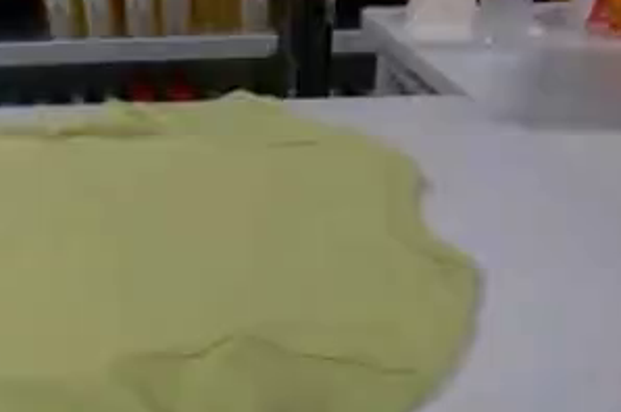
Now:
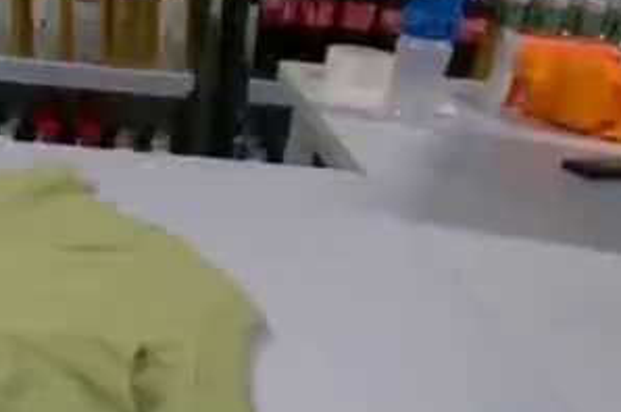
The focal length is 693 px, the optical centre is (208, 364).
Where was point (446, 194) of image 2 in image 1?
[550, 105]
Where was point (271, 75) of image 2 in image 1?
[355, 24]
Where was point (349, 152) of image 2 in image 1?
[448, 80]
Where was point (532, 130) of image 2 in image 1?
out of view
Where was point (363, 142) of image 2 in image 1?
[460, 69]
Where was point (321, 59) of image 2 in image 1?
[404, 1]
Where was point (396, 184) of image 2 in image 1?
[502, 101]
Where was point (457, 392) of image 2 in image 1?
[591, 244]
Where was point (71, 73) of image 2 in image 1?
[164, 47]
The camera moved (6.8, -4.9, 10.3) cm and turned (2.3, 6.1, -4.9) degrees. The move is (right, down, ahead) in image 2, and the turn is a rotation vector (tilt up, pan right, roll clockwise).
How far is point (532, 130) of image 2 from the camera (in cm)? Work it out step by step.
In image 1: out of view, so can't triangulate
Depth ≈ 86.9 cm
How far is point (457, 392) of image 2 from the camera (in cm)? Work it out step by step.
In image 1: (591, 244)
Lens distortion: small
Without the rotation = (591, 244) rotated by (-2.3, -6.1, 4.9) degrees = (505, 306)
Disparity in y = 306 - 392 = -86 px
Pixels from centre = 306 - 364 = -58 px
Depth = (focal length * move down - pixels from centre * move ahead) / disparity = (693 * (-4.9) - (-58) * 10.3) / (-86) = (-3395.7 - (-597.4)) / (-86) = -2798.3 / (-86) = 32.5 cm
